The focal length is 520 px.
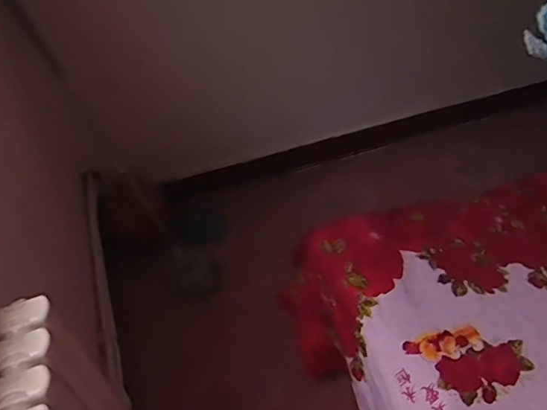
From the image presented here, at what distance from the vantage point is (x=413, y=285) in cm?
129.4

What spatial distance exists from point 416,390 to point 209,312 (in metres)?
1.136

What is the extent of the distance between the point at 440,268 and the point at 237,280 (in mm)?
1021

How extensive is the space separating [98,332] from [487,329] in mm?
1104

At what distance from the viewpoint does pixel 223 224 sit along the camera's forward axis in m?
2.351

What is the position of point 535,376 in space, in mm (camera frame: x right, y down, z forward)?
(575, 379, 1118)

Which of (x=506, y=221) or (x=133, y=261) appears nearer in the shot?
(x=506, y=221)

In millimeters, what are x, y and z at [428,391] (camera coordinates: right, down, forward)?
(333, 400, 1109)

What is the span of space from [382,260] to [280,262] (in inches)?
44.37

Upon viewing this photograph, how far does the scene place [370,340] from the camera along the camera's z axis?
121.4 cm

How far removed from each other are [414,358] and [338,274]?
0.287 metres

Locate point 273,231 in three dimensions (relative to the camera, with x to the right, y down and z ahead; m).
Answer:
(0.005, 0.122, 2.412)

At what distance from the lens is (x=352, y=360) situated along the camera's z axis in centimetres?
131.2

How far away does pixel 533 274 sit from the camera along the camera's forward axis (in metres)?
1.288

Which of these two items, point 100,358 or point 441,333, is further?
point 100,358

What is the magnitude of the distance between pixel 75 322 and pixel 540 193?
1.424 meters

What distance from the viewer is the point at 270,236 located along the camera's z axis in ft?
7.917

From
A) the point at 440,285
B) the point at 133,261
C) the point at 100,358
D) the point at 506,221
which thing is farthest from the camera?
the point at 133,261

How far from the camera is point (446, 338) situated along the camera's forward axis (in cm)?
118.2

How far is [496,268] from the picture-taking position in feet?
4.307

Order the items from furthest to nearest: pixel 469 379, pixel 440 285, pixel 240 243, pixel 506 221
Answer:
pixel 240 243
pixel 506 221
pixel 440 285
pixel 469 379

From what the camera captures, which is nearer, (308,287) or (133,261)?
(308,287)

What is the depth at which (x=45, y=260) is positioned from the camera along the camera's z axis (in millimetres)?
1663
